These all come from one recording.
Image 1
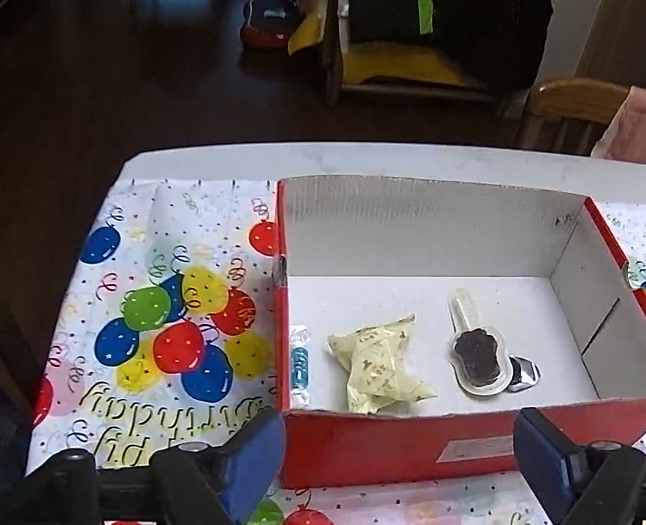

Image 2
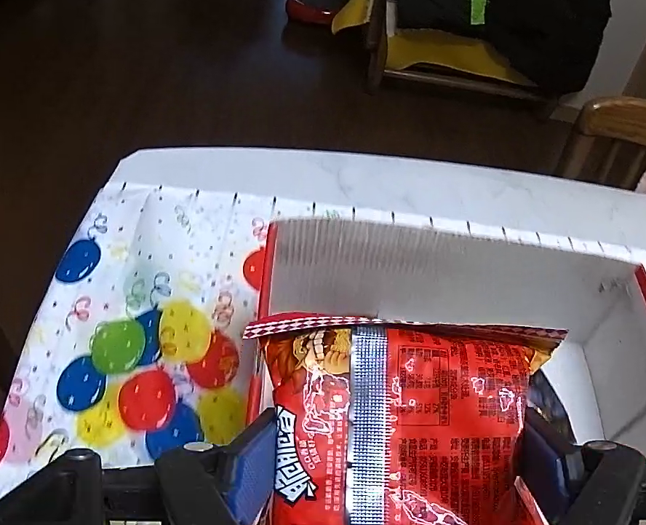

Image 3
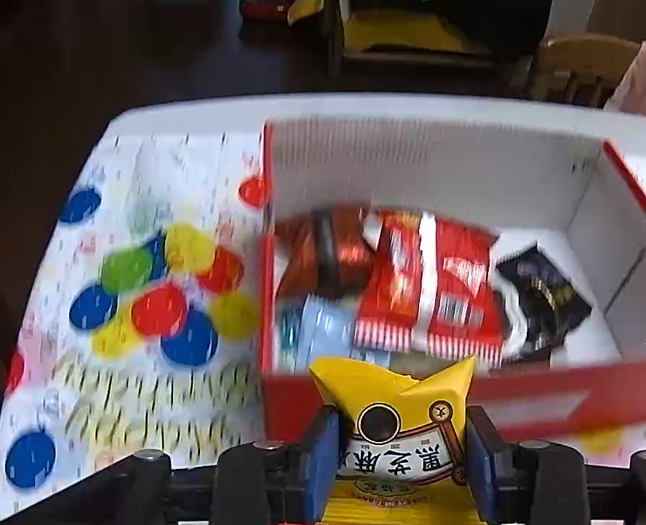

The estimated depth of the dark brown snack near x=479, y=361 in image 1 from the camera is 427 mm.
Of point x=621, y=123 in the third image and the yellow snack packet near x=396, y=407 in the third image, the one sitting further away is point x=621, y=123 in the third image.
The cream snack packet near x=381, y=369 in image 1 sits 381 mm from the camera.
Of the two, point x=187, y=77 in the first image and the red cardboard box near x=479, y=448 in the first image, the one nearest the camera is the red cardboard box near x=479, y=448 in the first image.
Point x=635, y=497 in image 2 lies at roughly 73 mm from the camera.
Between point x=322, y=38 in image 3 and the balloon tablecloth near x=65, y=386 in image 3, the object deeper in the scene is point x=322, y=38 in image 3.
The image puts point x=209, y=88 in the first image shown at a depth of 2273 mm.
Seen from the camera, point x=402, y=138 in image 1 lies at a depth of 2060 mm.
